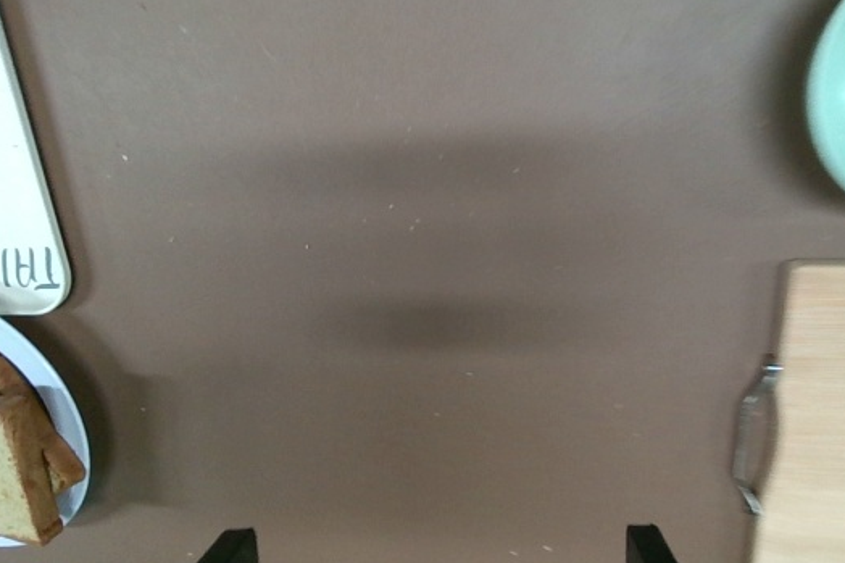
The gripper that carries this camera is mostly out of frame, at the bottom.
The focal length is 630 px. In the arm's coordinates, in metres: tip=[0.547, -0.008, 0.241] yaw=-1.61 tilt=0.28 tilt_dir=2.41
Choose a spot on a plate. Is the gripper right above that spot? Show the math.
Plate: at (57, 387)
Spot straight below the gripper: (534, 278)
Error right in the image ≈ -0.333 m
Error up in the image ≈ -0.081 m
Image right, in the arm's axes = (cos(yaw), sin(yaw)) = (cos(-1.61), sin(-1.61)) = (-0.039, -0.999)
Image up, in the arm's axes = (-sin(yaw), cos(yaw)) = (0.999, -0.039)
Move = error right · image right + error up · image up = -0.333 · (-0.039, -0.999) + (-0.081) · (0.999, -0.039) = (-0.068, 0.336) m
Goal = tip + move = (0.547, -0.008) + (-0.068, 0.336) = (0.479, 0.328) m
Distance to move = √((-0.068)² + 0.336²) = 0.343 m
Lined up (within 0.02 m)? 0.343 ≥ 0.02, so no
